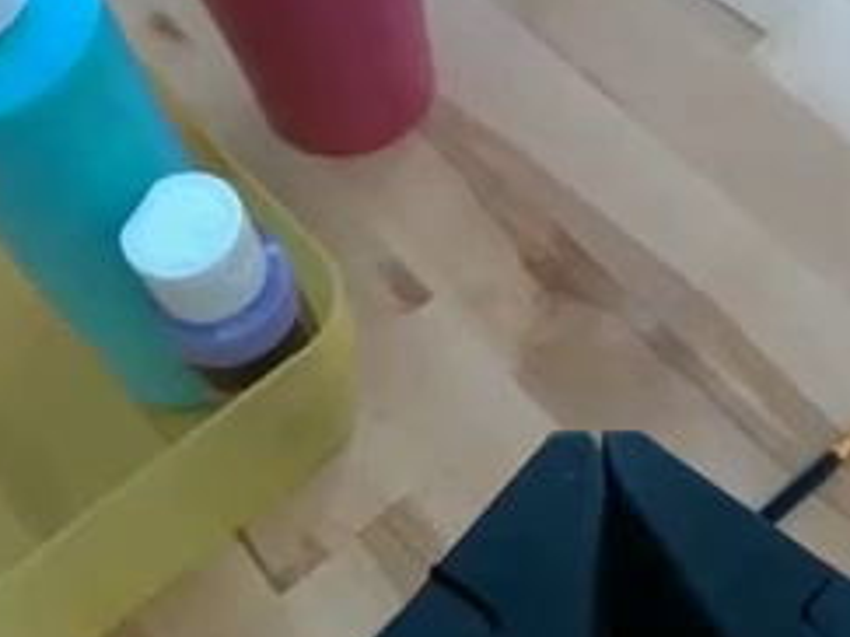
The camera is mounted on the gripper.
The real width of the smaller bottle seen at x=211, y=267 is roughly 29mm.
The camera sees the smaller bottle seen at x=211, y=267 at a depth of 234mm.
